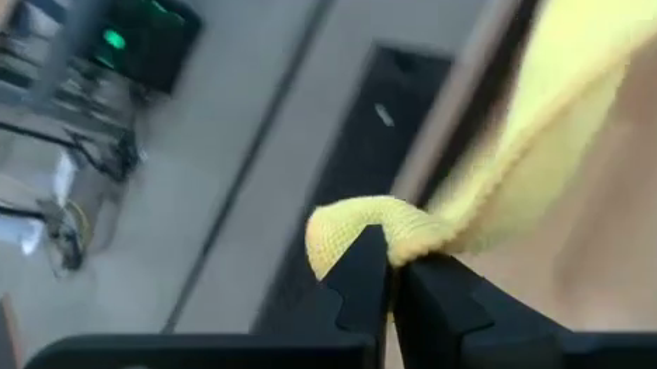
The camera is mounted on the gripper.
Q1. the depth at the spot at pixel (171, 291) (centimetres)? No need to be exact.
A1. 209

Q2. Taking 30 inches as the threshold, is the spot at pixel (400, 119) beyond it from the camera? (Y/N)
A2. Y

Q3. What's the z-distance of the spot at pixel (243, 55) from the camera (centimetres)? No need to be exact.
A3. 221

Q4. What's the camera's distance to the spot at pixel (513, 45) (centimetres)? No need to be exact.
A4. 33

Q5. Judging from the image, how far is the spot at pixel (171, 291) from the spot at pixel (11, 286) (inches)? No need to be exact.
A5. 80

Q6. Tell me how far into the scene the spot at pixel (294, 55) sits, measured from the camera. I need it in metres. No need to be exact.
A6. 1.95

